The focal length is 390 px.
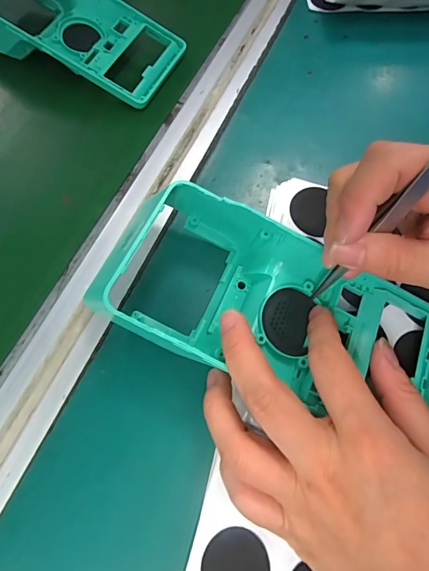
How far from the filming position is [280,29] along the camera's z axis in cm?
31.7

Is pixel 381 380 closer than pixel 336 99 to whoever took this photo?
Yes

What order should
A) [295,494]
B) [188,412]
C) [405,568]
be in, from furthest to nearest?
[188,412], [295,494], [405,568]

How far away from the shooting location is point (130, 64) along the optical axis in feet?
1.000

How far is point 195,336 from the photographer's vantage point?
22.9 cm

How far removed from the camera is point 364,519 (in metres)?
0.154

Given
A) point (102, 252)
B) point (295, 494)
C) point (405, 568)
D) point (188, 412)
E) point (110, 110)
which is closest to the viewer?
point (405, 568)

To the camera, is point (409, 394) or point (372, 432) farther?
point (409, 394)

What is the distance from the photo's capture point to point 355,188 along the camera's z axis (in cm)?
14.7

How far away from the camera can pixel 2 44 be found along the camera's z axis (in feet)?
0.951

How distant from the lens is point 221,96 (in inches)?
11.50

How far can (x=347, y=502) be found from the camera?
157mm

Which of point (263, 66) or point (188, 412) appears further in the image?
point (263, 66)

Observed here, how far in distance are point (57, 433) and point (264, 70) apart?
0.294 meters

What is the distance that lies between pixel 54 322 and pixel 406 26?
0.395 metres

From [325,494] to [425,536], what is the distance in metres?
0.035

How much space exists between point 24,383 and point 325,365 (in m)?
0.163

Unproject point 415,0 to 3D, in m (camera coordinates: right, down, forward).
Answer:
(0.182, -0.258, 0.305)

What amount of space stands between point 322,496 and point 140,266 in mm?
155

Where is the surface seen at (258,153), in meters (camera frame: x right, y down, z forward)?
(0.032, -0.099, 0.273)

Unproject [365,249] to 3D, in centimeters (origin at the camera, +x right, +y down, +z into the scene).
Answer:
(6.5, -1.7, 16.3)

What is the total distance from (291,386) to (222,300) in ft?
0.196

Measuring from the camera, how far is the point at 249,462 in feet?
0.559
